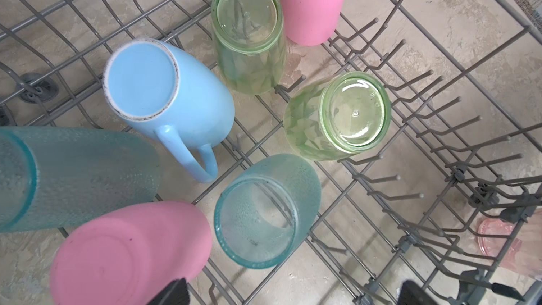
In image pixel coordinates, with x growing rightward, does the opaque pink tumbler at 146,245 have a larger x value than the teal tumbler at 43,177? Format: JSON Answer: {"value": "yes"}
Sweeping your eyes left to right across the picture, which one do you see second, the teal tumbler at 43,177 or the light-blue handled mug? Format: JSON Answer: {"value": "the light-blue handled mug"}
With columns numbered from the left edge, is the column shift that would bring the light-blue handled mug to the centre positive or negative? Format: JSON Answer: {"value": "positive"}
